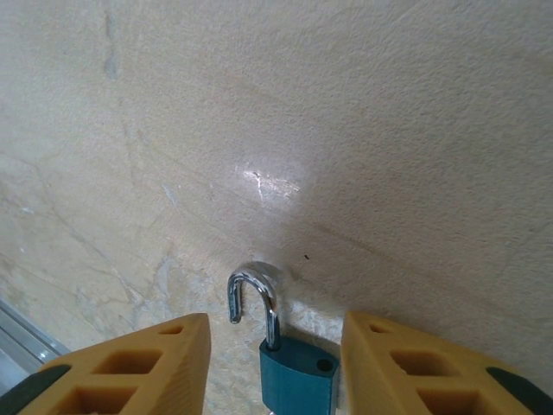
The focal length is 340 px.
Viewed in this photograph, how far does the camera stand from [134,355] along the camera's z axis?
0.240 ft

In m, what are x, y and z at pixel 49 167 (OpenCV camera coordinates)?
(-0.099, -0.017, 0.148)

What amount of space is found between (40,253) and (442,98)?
8.13 inches

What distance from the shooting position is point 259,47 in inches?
3.17

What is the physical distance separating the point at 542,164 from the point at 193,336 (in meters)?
0.079

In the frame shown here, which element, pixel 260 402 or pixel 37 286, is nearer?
pixel 260 402

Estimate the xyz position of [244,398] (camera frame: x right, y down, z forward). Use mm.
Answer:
(-12, 77, 135)

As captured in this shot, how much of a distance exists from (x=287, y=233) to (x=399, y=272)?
31 mm

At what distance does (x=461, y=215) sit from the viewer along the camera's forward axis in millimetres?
71

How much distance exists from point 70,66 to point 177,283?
8.6 cm

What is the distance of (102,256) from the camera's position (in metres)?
0.152

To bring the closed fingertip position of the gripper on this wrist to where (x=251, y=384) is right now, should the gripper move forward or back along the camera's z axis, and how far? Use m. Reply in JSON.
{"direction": "forward", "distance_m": 0.035}

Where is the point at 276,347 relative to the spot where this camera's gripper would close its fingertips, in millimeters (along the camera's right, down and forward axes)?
(0, 11, 13)

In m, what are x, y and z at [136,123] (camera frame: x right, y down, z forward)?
(-0.045, -0.027, 0.111)

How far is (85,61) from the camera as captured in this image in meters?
0.113

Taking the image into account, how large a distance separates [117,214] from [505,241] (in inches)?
5.02

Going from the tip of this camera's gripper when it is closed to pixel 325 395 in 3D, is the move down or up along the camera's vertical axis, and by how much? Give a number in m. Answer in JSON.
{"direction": "down", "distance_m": 0.022}

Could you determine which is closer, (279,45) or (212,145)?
(279,45)

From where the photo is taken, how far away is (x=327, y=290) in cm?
9.6

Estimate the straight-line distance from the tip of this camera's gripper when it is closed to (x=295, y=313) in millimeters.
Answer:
13

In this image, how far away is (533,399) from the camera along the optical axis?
0.182 ft

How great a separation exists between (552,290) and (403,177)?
0.037 metres

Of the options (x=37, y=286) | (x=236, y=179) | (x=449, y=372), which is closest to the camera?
(x=449, y=372)

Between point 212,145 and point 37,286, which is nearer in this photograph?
point 212,145

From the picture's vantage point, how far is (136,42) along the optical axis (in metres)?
0.099

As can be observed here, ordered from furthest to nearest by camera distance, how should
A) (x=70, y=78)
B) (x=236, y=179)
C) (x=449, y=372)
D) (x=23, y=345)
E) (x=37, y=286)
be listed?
(x=23, y=345), (x=37, y=286), (x=70, y=78), (x=236, y=179), (x=449, y=372)

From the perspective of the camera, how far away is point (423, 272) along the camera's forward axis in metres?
0.080
